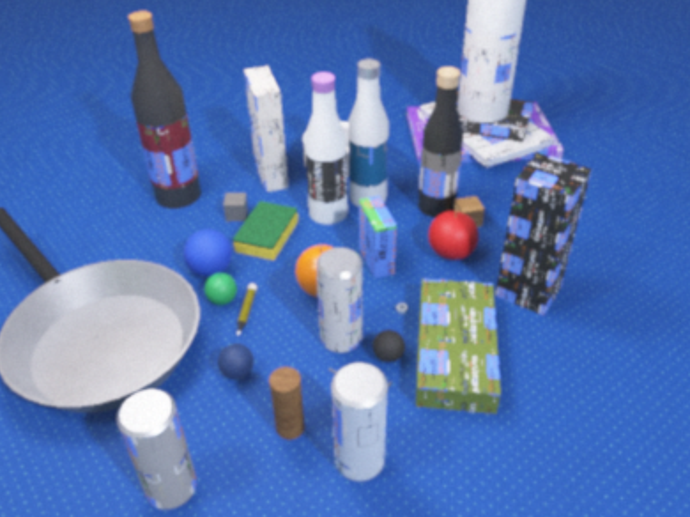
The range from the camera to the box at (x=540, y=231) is 81 cm.
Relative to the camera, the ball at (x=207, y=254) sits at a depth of 91 cm.
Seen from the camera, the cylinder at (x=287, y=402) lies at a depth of 71 cm.
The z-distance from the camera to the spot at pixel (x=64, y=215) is 107 cm.
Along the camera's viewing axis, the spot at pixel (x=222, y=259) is 92 cm out.
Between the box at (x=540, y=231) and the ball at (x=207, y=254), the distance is 43 cm.
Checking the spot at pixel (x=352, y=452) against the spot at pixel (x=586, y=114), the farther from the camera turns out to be the spot at pixel (x=586, y=114).
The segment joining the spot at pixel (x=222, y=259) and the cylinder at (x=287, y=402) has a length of 28 cm.
